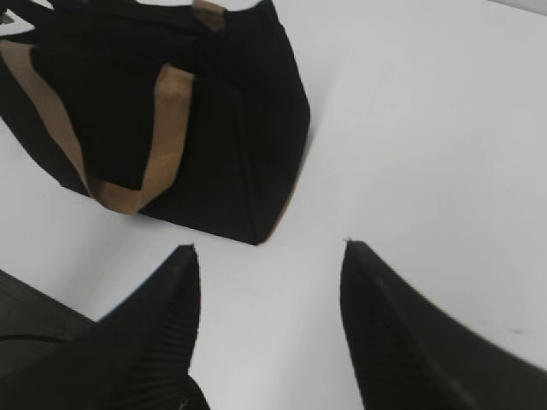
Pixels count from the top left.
The left/right gap between the gripper fingers and the bag near (164,113) measures 7.6 cm to the left.
